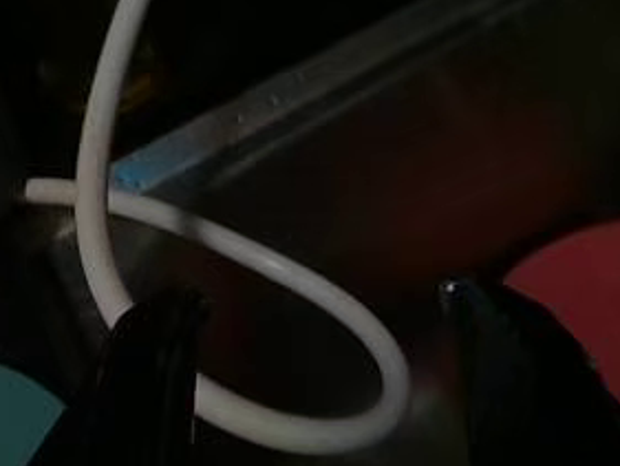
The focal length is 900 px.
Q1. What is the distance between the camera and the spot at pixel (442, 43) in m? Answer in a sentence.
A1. The distance from the camera to the spot at pixel (442, 43) is 0.422 m.

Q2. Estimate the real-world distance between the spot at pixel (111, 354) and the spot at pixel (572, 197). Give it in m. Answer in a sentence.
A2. The distance from the spot at pixel (111, 354) to the spot at pixel (572, 197) is 0.462 m.

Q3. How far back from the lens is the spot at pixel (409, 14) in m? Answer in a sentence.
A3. The image puts the spot at pixel (409, 14) at a depth of 0.426 m.

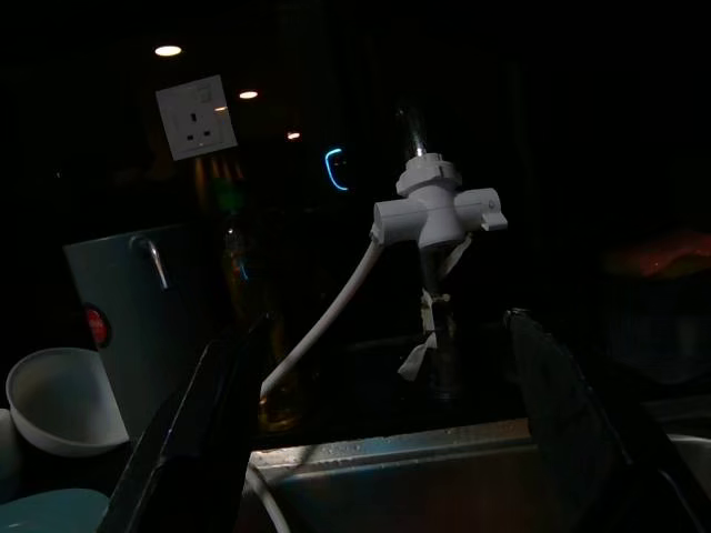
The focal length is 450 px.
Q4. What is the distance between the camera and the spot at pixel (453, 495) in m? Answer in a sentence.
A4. The distance from the camera to the spot at pixel (453, 495) is 0.437 m.

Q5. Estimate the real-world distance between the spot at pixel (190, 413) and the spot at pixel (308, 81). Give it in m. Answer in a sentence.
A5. The distance from the spot at pixel (190, 413) to the spot at pixel (308, 81) is 0.504 m.

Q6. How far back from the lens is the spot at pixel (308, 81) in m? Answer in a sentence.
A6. The image puts the spot at pixel (308, 81) at a depth of 0.517 m.

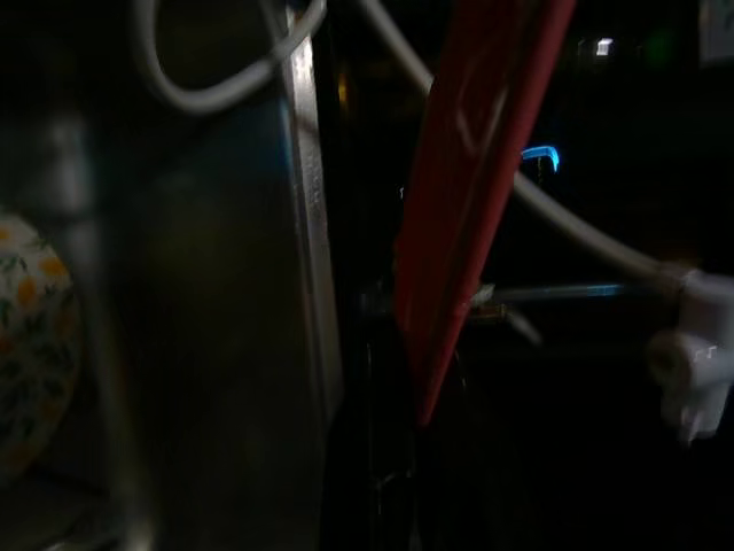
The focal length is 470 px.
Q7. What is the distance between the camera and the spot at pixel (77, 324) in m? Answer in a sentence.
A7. The distance from the camera to the spot at pixel (77, 324) is 0.340 m.

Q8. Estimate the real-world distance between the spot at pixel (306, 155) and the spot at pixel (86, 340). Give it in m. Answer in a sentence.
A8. The distance from the spot at pixel (306, 155) to the spot at pixel (86, 340) is 0.238 m.

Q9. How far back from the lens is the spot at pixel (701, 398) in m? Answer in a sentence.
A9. The image puts the spot at pixel (701, 398) at a depth of 0.239 m.

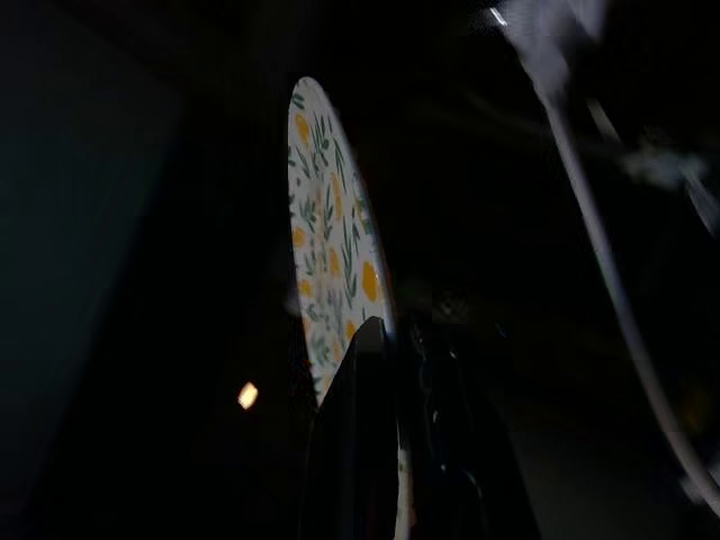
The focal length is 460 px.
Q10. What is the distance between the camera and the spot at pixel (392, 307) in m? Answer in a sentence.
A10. The distance from the camera to the spot at pixel (392, 307) is 0.103 m.

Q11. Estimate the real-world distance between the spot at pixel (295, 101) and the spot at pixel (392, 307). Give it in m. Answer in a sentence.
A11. The distance from the spot at pixel (295, 101) to the spot at pixel (392, 307) is 0.119 m.

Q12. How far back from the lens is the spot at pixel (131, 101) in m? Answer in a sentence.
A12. The image puts the spot at pixel (131, 101) at a depth of 0.866 m.

